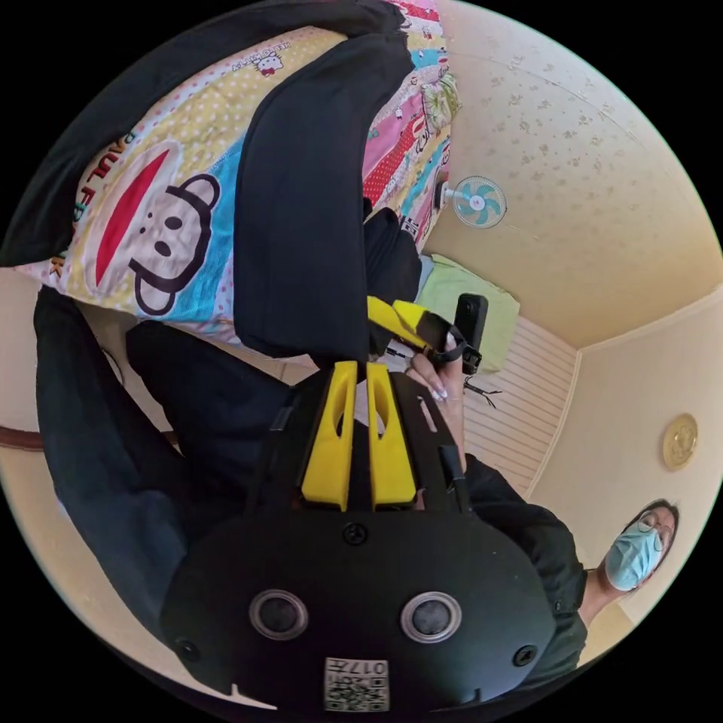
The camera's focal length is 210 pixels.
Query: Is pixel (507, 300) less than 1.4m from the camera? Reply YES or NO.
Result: NO
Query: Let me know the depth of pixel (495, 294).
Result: 2.02m
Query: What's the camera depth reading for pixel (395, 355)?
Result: 2.47m
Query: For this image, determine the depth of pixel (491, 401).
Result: 2.17m
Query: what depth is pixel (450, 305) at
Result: 2.07m
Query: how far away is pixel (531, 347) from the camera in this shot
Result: 2.16m
